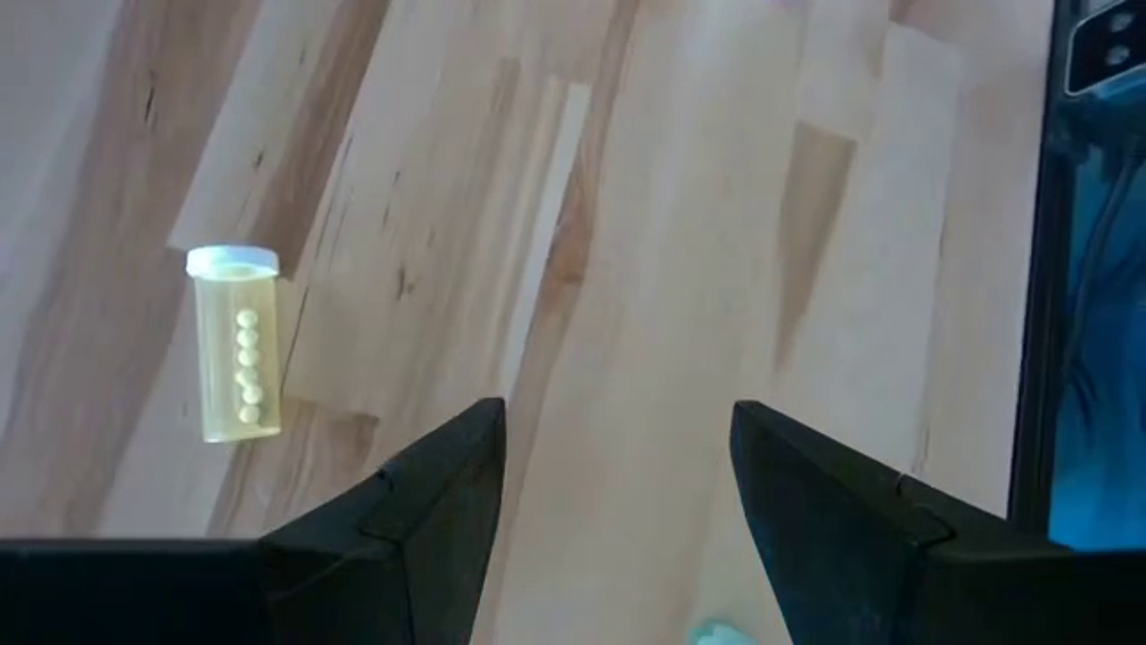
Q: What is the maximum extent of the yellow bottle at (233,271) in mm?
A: 65mm
